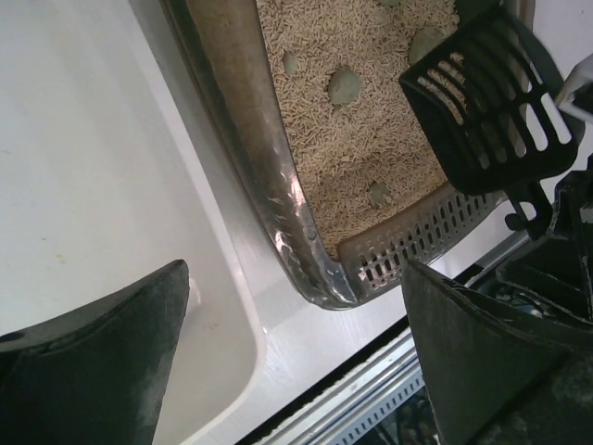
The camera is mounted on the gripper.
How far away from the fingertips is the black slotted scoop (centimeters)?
19.9 centimeters

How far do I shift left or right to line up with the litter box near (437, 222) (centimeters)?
13.1 centimeters right

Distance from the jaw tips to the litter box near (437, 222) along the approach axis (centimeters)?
13.1 centimeters

